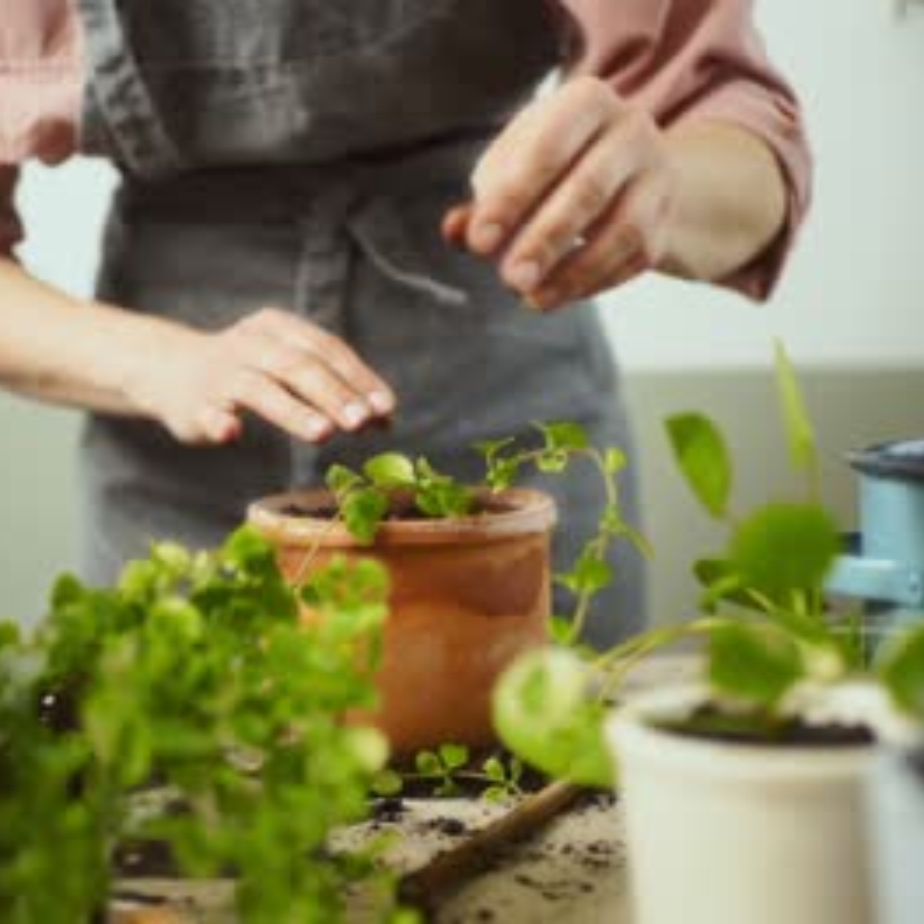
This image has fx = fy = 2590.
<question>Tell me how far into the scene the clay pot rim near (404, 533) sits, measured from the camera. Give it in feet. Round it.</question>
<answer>roughly 4 feet</answer>
